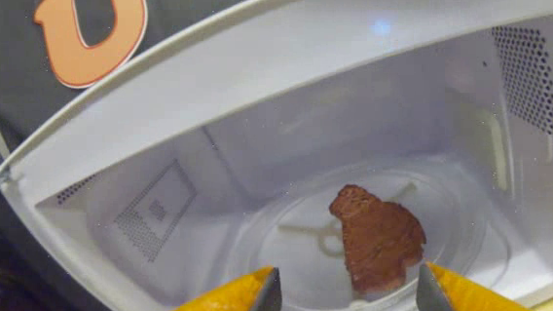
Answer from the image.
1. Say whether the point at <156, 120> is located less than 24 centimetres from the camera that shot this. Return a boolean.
true
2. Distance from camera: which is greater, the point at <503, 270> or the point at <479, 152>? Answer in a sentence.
I'd go with the point at <479, 152>.
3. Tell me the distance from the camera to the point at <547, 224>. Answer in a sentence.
Its depth is about 12.9 centimetres.
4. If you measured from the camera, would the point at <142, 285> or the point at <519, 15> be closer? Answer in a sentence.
I'd say the point at <519, 15>.
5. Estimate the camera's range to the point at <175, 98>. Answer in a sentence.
It's roughly 9.3 centimetres from the lens.
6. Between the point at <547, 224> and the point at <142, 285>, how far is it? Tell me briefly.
Close to 27.4 centimetres.
